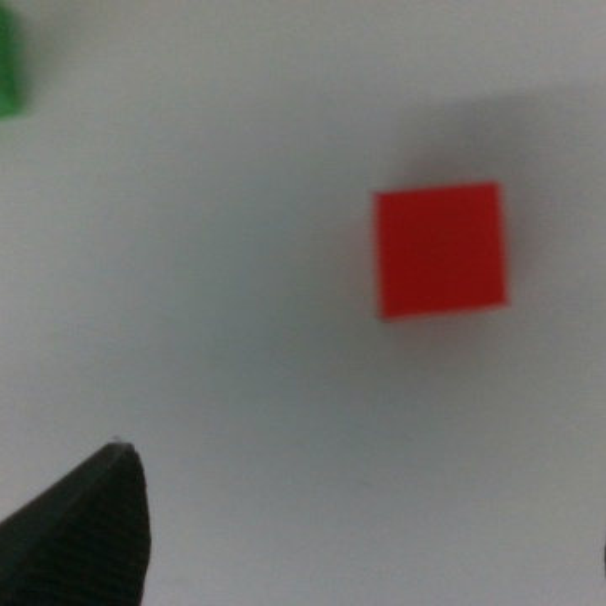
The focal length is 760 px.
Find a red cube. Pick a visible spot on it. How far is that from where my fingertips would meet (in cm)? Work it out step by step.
Where the fingertips would meet: pixel (379, 504), depth ≈ 11.9 cm
Red cube: pixel (440, 234), depth ≈ 29.6 cm
Forward = object depth - fingertip depth = 29.6 - 11.9 = 17.7 cm
Right of the fingertips ≈ 3.3 cm
Down from the fingertips ≈ -5.7 cm
Distance = √(forward² + right² + down²) = √(17.7² + 3.3² + (-5.7)²) = 18.9 cm
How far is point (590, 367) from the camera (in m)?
0.344
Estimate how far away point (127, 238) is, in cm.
34.9
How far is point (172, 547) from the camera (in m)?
0.348
